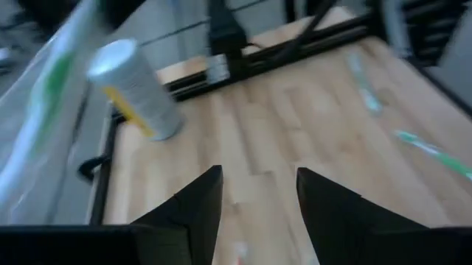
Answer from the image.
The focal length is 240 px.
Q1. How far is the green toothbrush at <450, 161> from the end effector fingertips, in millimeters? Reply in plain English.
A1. The straight-line distance between the gripper tips and the green toothbrush at <450, 161> is 438 millimeters.

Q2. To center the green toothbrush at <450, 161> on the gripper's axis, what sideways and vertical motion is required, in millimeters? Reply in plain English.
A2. Aligning the claw with the green toothbrush at <450, 161> in the end effector's frame takes 337 millimeters to the right and 118 millimeters down.

